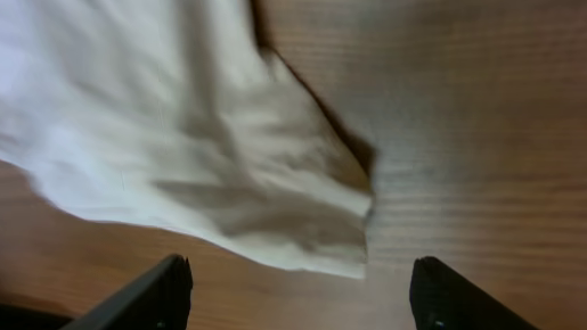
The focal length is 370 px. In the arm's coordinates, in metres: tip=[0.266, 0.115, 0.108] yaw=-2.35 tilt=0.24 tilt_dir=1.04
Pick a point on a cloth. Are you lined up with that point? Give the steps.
Cloth: pixel (112, 84)
Where the gripper would land: (353, 104)
Error right in the image: about -0.141 m
Error up in the image: about 0.002 m
Image right, in the arm's axes = (cos(yaw), sin(yaw)) = (cos(-2.35), sin(-2.35)) = (-0.703, -0.711)
Image up, in the arm's axes = (-sin(yaw), cos(yaw)) = (0.711, -0.703)
Move = error right * image right + error up * image up = -0.141 * (-0.703, -0.711) + 0.002 * (0.711, -0.703) = (0.101, 0.099) m
Goal = tip + move = (0.266, 0.115) + (0.101, 0.099) = (0.367, 0.214) m
Length of the move = sqrt(0.101^2 + 0.099^2) = 0.141 m
Lined up (within 0.02 m)? 0.141 >= 0.02, so no
